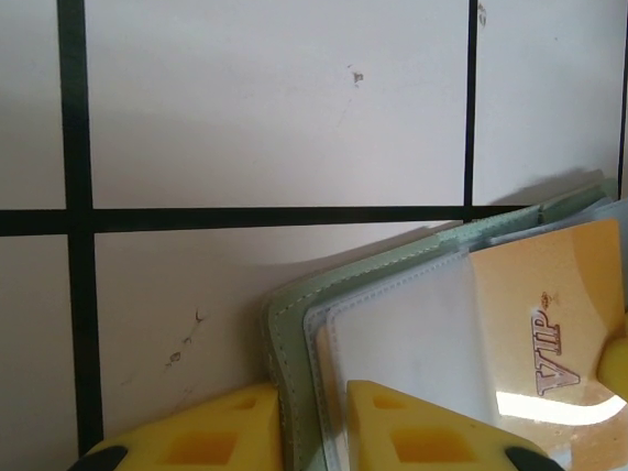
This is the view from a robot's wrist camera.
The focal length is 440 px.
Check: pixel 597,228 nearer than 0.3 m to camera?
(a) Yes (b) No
a
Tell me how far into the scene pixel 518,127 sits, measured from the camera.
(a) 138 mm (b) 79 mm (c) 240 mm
a
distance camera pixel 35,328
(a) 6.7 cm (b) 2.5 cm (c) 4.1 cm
a
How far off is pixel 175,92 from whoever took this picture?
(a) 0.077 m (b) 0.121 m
a
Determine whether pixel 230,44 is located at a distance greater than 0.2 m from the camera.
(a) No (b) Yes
a
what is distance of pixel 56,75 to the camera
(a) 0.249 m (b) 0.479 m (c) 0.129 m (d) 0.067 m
d
